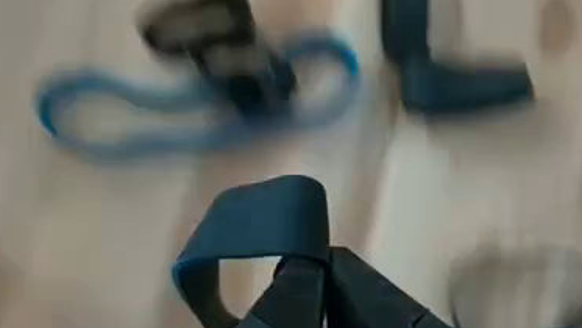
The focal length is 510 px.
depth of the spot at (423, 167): 236 mm
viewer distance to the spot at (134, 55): 254 mm
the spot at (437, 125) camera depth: 241 mm
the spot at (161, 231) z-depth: 231 mm
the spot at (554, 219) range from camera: 228 mm
